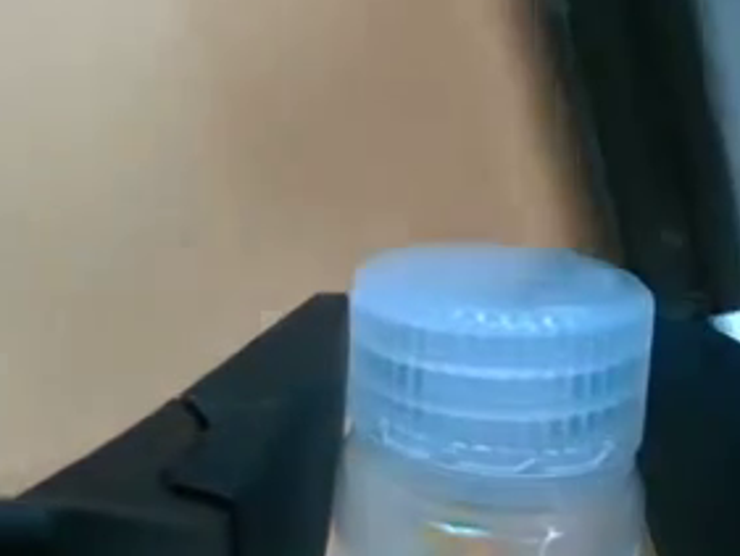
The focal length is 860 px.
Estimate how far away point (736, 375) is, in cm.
7.7
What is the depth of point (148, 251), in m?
0.145
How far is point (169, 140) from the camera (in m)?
0.140
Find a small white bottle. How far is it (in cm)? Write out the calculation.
Pixel: (491, 528)
Opposite edges: (345, 443), (632, 454)
Span in pixels = sqrt((632 - 345)^2 + (454 - 443)^2) = 287 px
Physical span: about 3.0 cm
Distance = focal length * physical span / span in pixels = 860 * 3.0 / 287 = 9.0 cm
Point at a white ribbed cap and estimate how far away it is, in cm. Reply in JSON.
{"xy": [499, 330], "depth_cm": 8.1}
